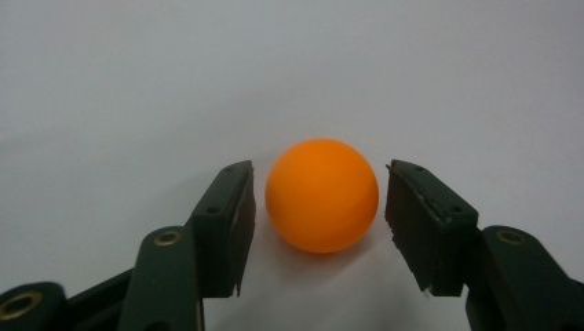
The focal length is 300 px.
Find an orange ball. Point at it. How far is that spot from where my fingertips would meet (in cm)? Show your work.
Where the fingertips would meet: at (319, 182), depth: about 11.2 cm
Orange ball: at (321, 195), depth: about 9.2 cm
Forward = object depth - fingertip depth = 9.2 - 11.2 = -2.0 cm
Right of the fingertips: about -0.1 cm
Down from the fingertips: about 0.3 cm
Straight-line distance = sqrt(forward^2 + right^2 + down^2) = sqrt((-2.0)^2 + (-0.1)^2 + 0.3^2) = 2.0 cm
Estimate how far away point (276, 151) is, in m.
0.14
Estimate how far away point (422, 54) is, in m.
0.18
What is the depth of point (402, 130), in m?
0.15
